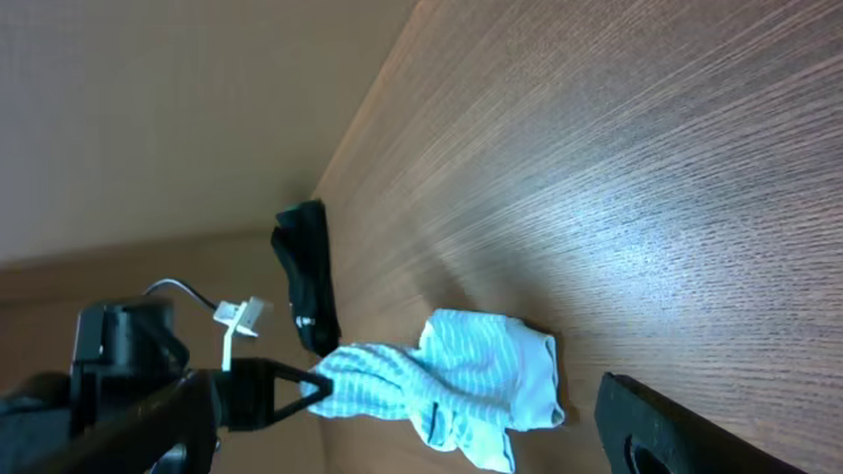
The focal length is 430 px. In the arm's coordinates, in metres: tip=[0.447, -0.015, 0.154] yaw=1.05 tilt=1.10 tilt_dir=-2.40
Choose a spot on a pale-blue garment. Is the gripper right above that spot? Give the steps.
Pale-blue garment: pixel (469, 386)
Where the gripper would land: (777, 293)
Gap right in the image ~ -0.165 m
Gap up in the image ~ -0.111 m
Image right, in the arm's axes = (cos(yaw), sin(yaw)) = (cos(1.05), sin(1.05)) = (0.498, 0.867)
Image up, in the arm's axes = (-sin(yaw), cos(yaw)) = (-0.867, 0.498)
Move = gap right * image right + gap up * image up = -0.165 * (0.498, 0.867) + (-0.111) * (-0.867, 0.498) = (0.014, -0.198) m
New position = tip + move = (0.447, -0.015) + (0.014, -0.198) = (0.461, -0.213) m
Distance to move = sqrt(0.014**2 + (-0.198)**2) = 0.198 m
Lined up (within 0.02 m)? 0.198 >= 0.02, so no
